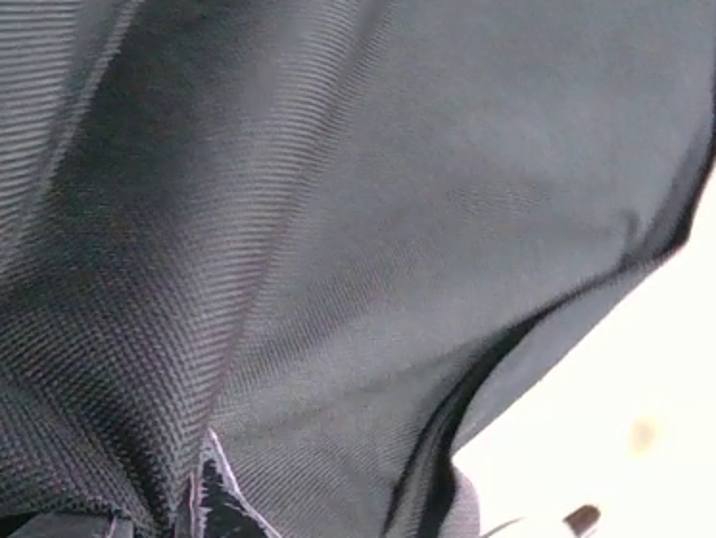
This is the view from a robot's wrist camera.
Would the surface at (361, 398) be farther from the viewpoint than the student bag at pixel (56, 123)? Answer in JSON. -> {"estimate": true}
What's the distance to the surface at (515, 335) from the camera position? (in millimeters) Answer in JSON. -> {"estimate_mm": 249}
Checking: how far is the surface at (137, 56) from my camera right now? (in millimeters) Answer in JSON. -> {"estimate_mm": 130}
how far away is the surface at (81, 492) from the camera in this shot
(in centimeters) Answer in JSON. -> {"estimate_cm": 9.5}
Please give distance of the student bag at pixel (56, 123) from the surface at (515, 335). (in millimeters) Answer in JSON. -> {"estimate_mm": 163}
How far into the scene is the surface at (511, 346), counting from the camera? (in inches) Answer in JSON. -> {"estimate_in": 9.8}
